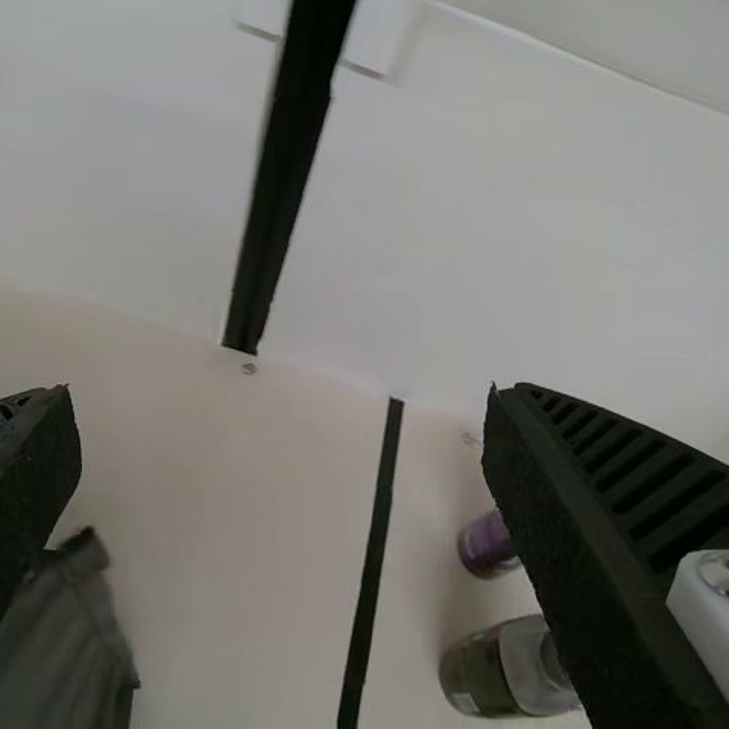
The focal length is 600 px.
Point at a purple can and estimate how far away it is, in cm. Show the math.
Pixel: (488, 547)
Endpoints: (474, 522), (497, 576)
Size in the image = sqrt((497 - 474)^2 + (576 - 522)^2) = 59 px
True size ≈ 5.6 cm
Depth = focal length * true size / size in the image = 600 * 5.6 / 59 = 56.9 cm
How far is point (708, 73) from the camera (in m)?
0.349
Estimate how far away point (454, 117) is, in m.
0.395
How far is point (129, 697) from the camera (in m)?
0.461
